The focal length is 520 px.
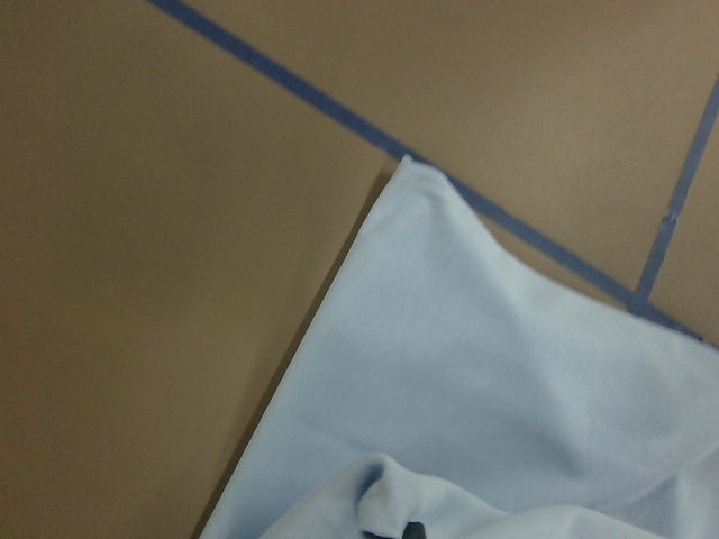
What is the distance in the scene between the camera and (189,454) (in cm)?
24.6

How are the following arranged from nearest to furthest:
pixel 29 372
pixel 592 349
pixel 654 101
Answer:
1. pixel 29 372
2. pixel 592 349
3. pixel 654 101

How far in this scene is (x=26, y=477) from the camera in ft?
0.761

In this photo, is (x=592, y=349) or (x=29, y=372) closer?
(x=29, y=372)

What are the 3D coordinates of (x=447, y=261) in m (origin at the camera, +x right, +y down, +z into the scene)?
(0.047, -0.006, 0.279)

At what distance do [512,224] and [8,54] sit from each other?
0.897 ft

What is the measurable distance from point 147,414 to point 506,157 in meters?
0.234

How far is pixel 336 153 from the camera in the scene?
0.920 ft

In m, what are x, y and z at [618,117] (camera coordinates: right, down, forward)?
(0.159, -0.096, 0.321)

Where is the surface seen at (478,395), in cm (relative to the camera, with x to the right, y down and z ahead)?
(6.2, 6.5, 27.6)

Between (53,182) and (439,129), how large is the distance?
200 mm

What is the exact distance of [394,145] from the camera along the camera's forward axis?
287 millimetres

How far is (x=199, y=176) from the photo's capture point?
0.262 meters

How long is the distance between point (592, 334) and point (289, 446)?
0.177m

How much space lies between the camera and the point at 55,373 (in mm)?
239

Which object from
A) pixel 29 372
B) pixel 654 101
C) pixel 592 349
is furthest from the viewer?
pixel 654 101

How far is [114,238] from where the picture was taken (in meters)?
0.250

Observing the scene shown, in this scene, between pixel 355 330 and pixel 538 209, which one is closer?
pixel 355 330

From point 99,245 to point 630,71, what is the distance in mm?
325

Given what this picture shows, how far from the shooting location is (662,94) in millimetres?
330

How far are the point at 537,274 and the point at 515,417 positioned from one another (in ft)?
0.259

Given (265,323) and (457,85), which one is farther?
(457,85)

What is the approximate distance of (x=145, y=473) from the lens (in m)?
0.242
